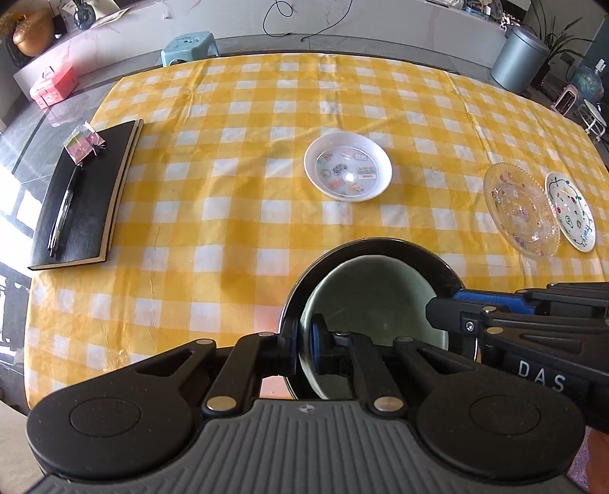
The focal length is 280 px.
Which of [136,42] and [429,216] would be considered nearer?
[429,216]

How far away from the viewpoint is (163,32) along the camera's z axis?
997 mm

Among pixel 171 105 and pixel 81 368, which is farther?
pixel 171 105

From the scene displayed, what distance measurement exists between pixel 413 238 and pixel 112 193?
33.8 centimetres

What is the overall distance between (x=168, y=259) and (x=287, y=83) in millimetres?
303

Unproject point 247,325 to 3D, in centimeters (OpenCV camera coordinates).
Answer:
(-5.2, 6.4, 24.4)

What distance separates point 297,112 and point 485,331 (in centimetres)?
34.6

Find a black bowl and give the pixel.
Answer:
(438, 261)

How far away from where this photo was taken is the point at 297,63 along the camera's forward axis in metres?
0.395

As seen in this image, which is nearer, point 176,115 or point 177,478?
point 177,478

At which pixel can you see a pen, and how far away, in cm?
(64, 212), 25.1 cm

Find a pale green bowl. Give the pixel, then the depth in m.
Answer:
[373,300], 0.171 m

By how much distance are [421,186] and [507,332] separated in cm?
25.7

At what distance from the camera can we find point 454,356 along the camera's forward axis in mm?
80

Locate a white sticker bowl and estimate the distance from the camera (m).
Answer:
(347, 167), 0.309 m

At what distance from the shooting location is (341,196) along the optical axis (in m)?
0.291

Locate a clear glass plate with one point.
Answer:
(519, 212)

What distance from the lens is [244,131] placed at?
33.1 cm

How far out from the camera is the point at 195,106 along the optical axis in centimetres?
35.0

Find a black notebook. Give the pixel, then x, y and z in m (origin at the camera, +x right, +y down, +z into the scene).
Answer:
[87,198], at (-0.262, -0.067, 0.263)

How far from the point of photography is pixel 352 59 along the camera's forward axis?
1.338 feet

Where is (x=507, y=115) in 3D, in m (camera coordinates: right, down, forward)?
(0.381, -0.262, 0.388)

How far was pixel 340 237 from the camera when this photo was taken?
0.916 feet
